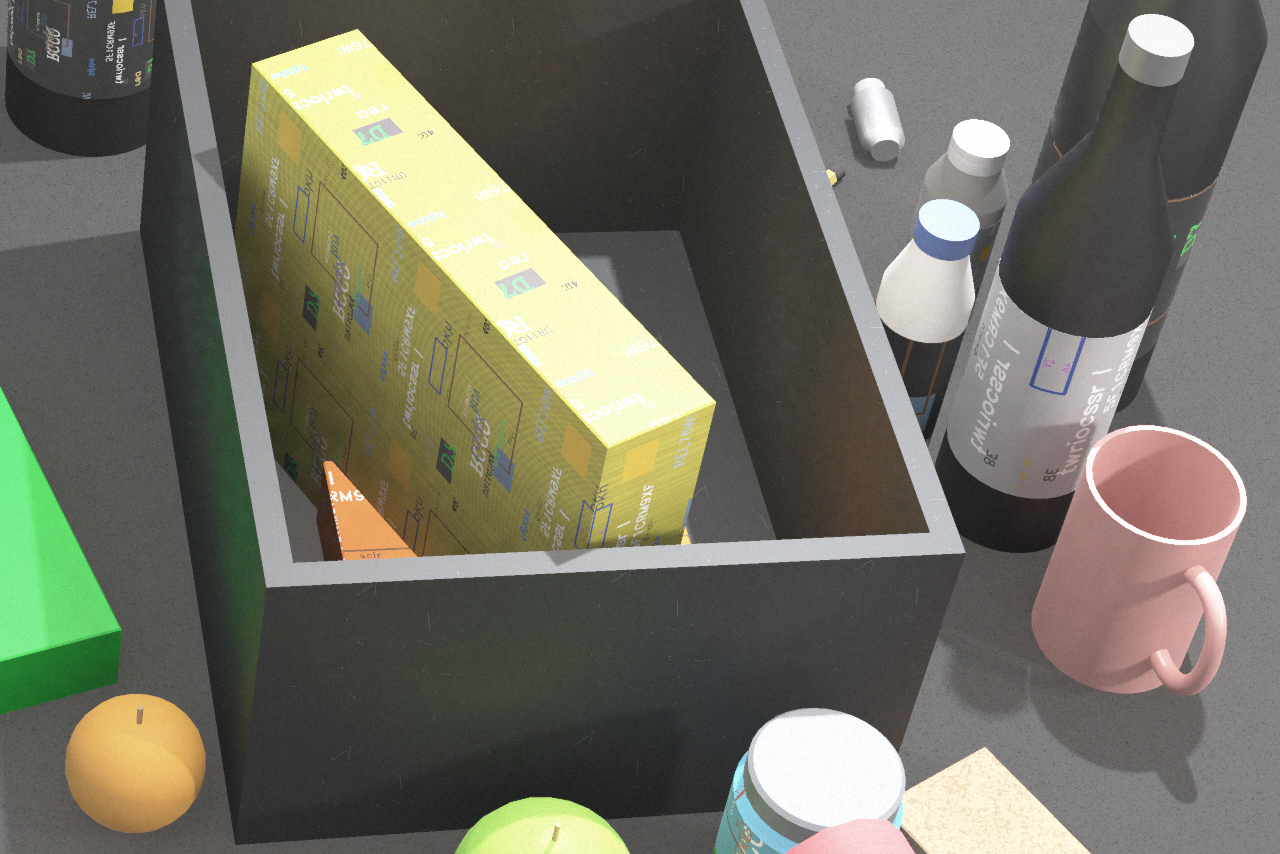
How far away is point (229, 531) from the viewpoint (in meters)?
1.449

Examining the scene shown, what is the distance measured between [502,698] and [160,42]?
39.7 centimetres

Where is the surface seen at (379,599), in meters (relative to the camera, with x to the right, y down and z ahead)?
(-0.107, 0.071, 1.369)

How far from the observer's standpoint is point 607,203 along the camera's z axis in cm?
177.4

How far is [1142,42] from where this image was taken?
1.482 m

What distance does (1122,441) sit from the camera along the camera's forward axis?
159.4cm

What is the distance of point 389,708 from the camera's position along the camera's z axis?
4.665 feet

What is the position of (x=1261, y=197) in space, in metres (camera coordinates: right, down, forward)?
(0.354, -0.131, 1.904)

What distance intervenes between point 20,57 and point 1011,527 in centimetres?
56.8

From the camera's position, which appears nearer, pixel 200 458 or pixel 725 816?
pixel 725 816

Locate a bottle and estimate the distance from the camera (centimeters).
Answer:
(1066,310), 155.7 centimeters

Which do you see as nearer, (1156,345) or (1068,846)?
(1068,846)

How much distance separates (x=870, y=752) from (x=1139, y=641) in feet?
0.726

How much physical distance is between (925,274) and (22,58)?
1.607 feet

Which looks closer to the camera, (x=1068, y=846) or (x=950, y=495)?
(x=1068, y=846)

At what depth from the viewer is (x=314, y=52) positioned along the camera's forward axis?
4.991 ft

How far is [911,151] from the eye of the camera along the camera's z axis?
1883 mm

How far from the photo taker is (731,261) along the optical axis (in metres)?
1.706
